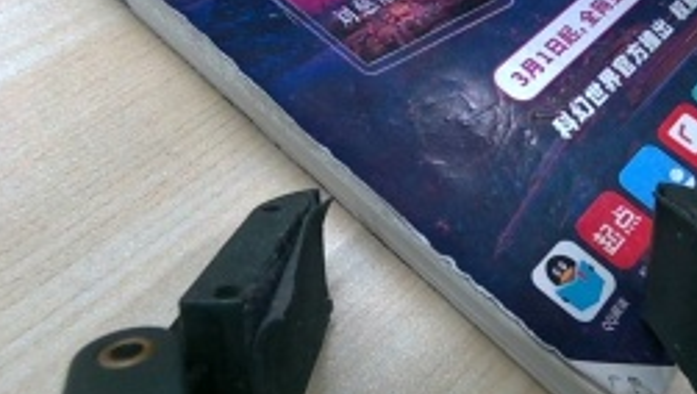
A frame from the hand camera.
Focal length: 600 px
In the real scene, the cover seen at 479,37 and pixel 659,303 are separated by 7 centimeters, point to point.
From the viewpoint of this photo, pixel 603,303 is 10 centimeters away.
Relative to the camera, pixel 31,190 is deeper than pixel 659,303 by 4 centimeters.
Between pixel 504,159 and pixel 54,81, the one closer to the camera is pixel 504,159.
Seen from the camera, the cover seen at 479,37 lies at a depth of 13 centimeters.
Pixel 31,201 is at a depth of 12 centimeters.
